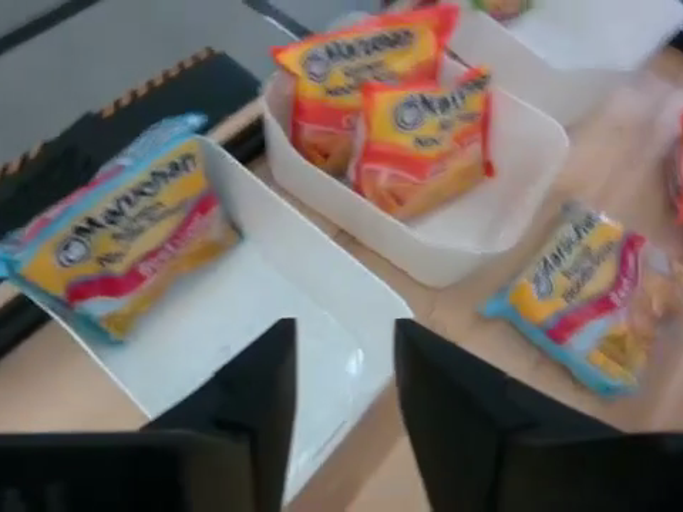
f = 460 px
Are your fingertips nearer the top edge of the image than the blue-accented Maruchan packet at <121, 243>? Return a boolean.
False
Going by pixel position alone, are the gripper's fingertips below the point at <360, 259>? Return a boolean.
True
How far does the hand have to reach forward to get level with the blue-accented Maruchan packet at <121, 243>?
14.9 cm
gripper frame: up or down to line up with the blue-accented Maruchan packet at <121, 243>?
Down
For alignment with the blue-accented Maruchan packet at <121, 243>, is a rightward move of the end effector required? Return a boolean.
False
